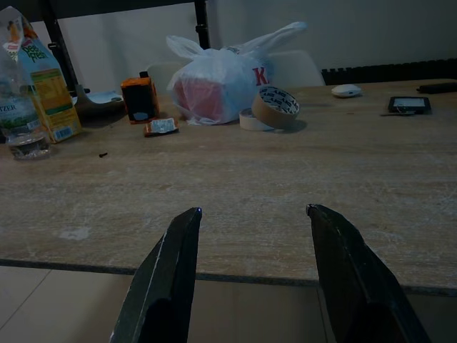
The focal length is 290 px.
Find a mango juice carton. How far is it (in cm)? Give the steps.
Position in the image: (51, 98)
Opposite edges: (24, 79), (57, 62)
Size in the image = √((57 − 24)² + (79 − 62)²) = 37 px
Actual size ≈ 6.7 cm
Distance from the camera = focal length × actual size ÷ size in the image = 290 × 6.7 ÷ 37 = 52.5 cm
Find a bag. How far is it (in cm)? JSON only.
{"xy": [218, 85], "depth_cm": 53.0}
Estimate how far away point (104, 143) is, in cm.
53.0
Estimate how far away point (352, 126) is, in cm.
48.6
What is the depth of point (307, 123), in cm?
51.4
